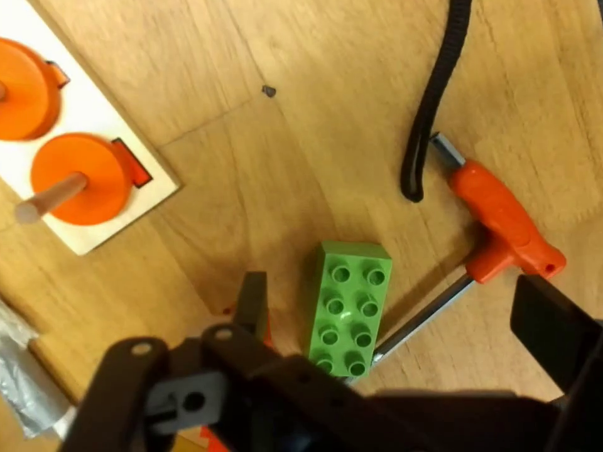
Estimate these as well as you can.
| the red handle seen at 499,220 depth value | 20.7 centimeters. |
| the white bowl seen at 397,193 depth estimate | No white bowl in this image. |
